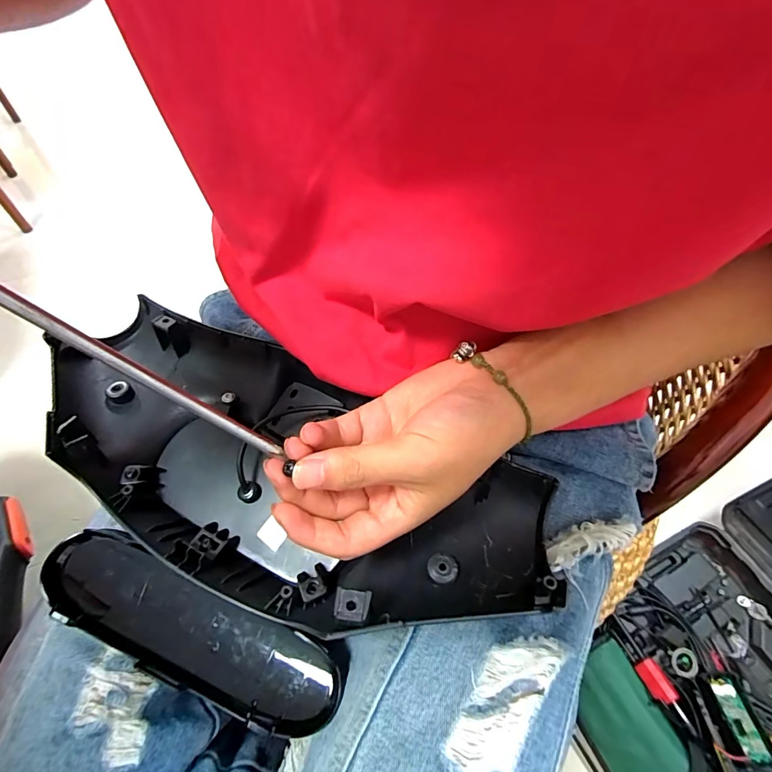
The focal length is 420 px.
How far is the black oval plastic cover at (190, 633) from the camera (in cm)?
25.6
